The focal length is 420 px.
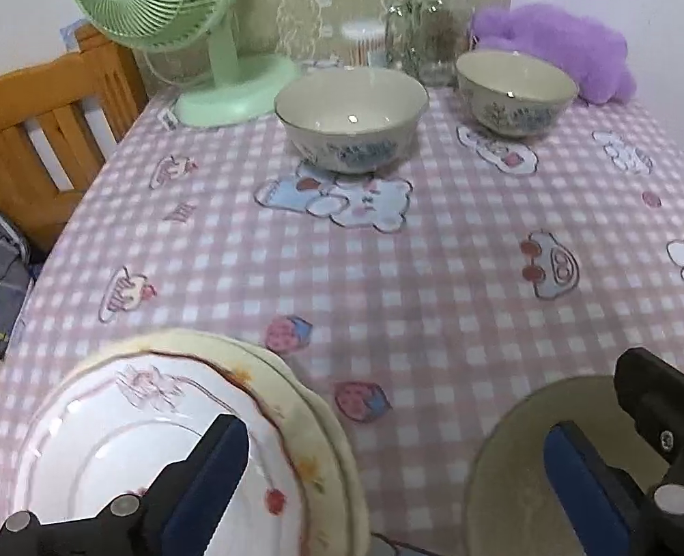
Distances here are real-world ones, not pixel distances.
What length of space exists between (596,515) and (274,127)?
444mm

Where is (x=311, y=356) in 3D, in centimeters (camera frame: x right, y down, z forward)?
(-1.9, 4.9, 26.0)

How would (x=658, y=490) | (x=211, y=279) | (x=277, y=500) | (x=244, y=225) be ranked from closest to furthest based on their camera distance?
(x=658, y=490)
(x=277, y=500)
(x=211, y=279)
(x=244, y=225)

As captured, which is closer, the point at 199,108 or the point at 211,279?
the point at 211,279

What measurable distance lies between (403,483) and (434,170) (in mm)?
266

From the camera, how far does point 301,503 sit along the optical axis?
0.527 ft

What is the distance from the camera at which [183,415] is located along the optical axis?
206 mm

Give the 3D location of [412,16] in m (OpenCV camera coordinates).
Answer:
(0.071, -0.302, 0.410)

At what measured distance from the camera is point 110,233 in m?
0.35

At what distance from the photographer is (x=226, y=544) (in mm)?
176

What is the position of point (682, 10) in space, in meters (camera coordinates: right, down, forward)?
(0.491, -0.426, 0.376)

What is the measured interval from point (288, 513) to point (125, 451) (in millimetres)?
109

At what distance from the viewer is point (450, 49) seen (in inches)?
16.92

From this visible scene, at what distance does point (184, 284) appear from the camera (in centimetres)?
30.8

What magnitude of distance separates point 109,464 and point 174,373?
0.07 metres

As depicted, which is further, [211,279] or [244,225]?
[244,225]

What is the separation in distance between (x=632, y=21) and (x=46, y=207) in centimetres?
114.1

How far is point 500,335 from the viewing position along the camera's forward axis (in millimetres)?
256

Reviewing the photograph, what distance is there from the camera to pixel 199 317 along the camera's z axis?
28.6 centimetres

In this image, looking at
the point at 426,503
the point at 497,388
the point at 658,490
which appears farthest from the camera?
the point at 497,388

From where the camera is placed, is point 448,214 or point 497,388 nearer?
point 497,388

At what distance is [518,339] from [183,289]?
0.24 metres

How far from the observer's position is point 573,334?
250mm
